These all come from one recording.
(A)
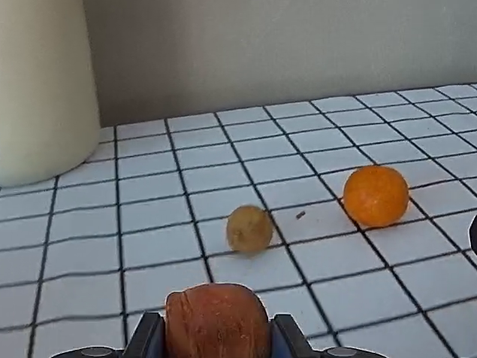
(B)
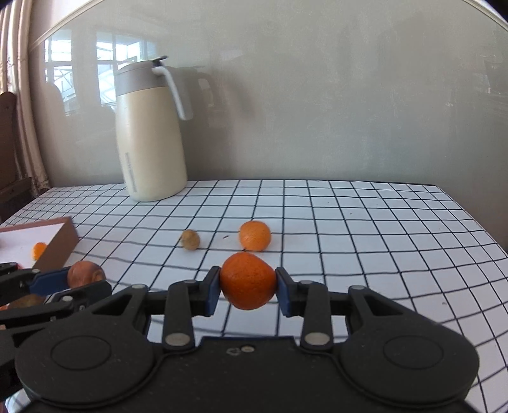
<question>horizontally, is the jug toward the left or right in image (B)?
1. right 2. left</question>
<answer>2.</answer>
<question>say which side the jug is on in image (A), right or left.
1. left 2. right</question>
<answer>1.</answer>
